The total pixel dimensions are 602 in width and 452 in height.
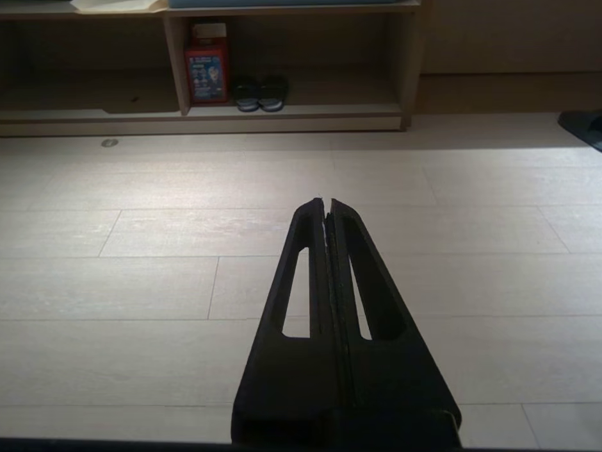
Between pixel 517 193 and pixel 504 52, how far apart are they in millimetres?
959

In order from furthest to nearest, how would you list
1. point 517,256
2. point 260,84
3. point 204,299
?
point 260,84
point 517,256
point 204,299

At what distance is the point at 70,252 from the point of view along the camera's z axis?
1.078 meters

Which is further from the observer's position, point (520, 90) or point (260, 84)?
point (520, 90)

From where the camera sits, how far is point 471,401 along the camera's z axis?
0.775 meters

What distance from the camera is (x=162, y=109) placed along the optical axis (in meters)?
1.551

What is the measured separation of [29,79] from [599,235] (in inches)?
85.34

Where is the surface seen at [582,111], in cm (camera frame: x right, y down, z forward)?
(104.9, -42.5, 157.4)

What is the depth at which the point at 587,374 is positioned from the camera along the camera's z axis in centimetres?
81.9

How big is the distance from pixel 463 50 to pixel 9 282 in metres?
1.935

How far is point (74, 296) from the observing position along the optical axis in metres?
0.968

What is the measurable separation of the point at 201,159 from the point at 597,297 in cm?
118.2

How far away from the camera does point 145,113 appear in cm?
152.7

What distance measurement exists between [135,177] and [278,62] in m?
0.905

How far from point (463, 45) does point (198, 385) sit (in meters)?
1.805

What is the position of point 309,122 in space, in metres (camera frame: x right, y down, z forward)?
(0.032, -0.381, 1.531)

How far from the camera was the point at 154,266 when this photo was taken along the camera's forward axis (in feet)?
3.405

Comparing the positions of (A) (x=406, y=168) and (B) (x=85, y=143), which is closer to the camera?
(A) (x=406, y=168)

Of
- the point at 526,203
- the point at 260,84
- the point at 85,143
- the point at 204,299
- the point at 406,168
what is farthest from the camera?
the point at 260,84

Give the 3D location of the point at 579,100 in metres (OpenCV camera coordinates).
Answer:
(1.141, -0.512, 1.732)

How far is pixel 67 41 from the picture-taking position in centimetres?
178.3

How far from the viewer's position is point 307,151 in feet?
4.782

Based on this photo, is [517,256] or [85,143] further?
[85,143]
